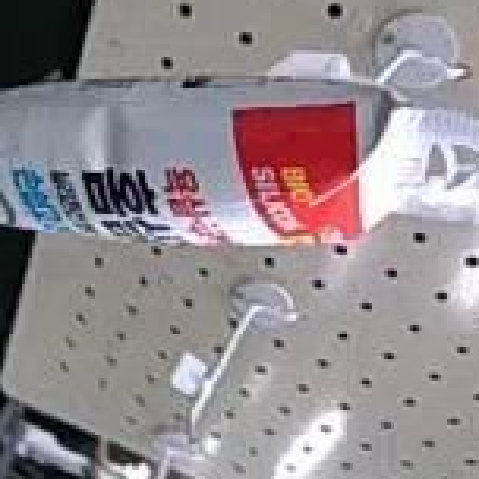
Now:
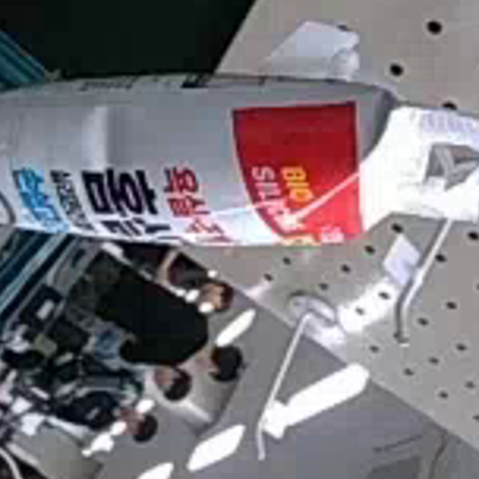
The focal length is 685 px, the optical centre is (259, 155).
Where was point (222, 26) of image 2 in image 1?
hidden
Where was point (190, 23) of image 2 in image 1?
hidden
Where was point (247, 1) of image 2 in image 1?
hidden
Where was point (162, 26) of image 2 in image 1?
out of view
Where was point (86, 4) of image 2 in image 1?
out of view
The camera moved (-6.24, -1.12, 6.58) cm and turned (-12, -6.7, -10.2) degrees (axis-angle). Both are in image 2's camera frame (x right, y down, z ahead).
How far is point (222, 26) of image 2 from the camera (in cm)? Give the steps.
In image 1: hidden, so can't triangulate
Estimated depth ≈ 35.6 cm
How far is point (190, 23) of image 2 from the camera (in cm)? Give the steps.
In image 1: hidden, so can't triangulate
Estimated depth ≈ 36.5 cm
